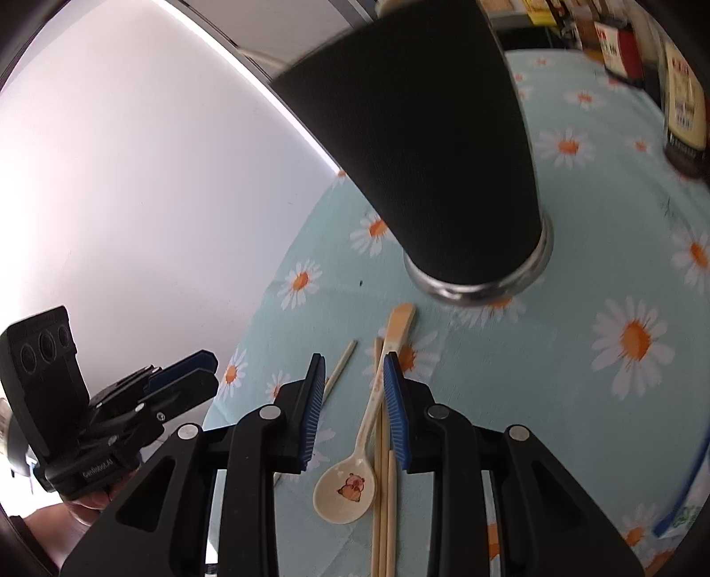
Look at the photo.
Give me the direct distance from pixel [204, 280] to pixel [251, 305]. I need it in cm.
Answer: It's about 30.9 cm.
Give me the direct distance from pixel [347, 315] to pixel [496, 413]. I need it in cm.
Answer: It's about 13.6 cm.
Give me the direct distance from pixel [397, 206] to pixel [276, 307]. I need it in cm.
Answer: It's about 19.7 cm.
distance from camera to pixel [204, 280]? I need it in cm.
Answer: Estimated at 121.5 cm.
